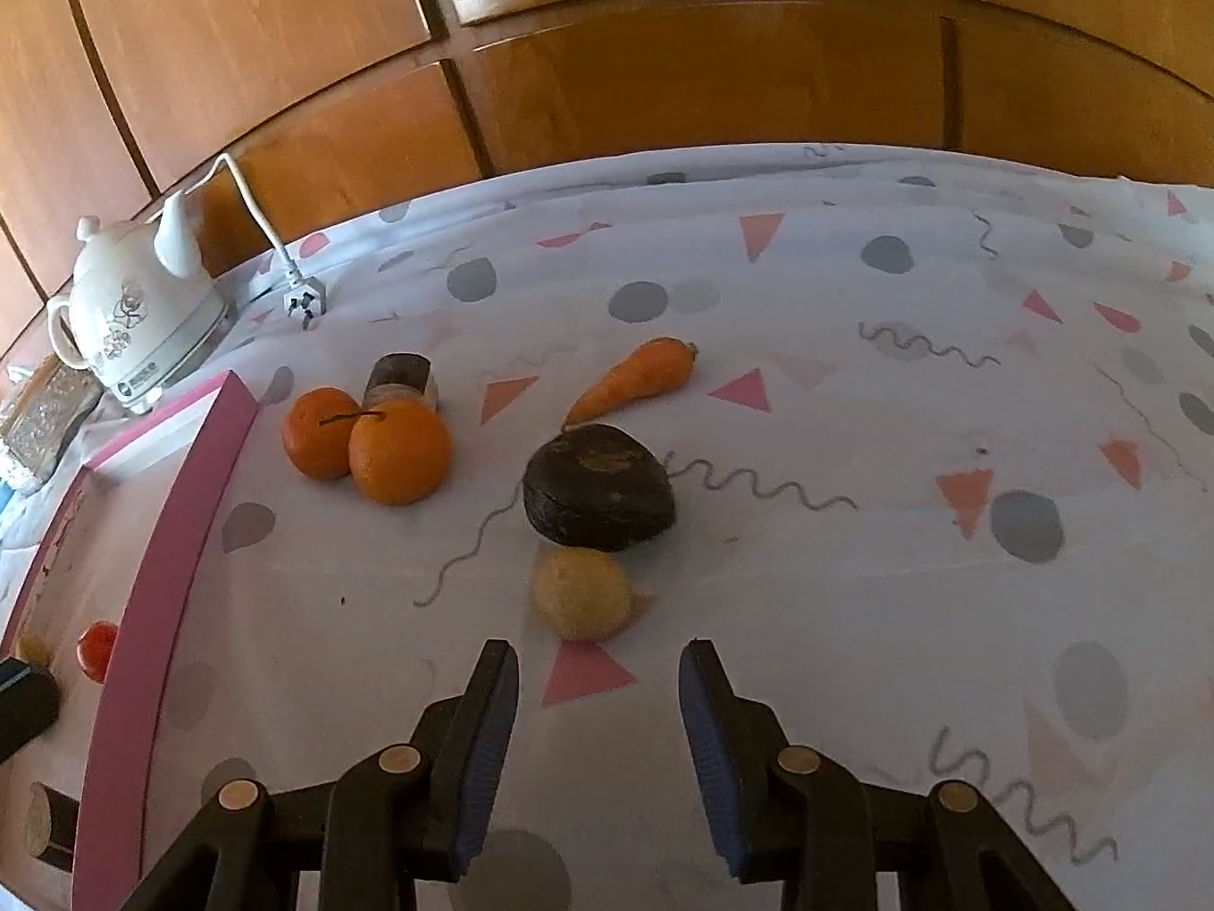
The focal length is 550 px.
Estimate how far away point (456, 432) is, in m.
0.226
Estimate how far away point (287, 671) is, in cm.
16.2
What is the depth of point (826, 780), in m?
0.071
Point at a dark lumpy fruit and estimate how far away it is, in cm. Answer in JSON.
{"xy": [597, 491], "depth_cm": 15.7}
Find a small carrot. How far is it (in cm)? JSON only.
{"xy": [661, 366], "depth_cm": 20.7}
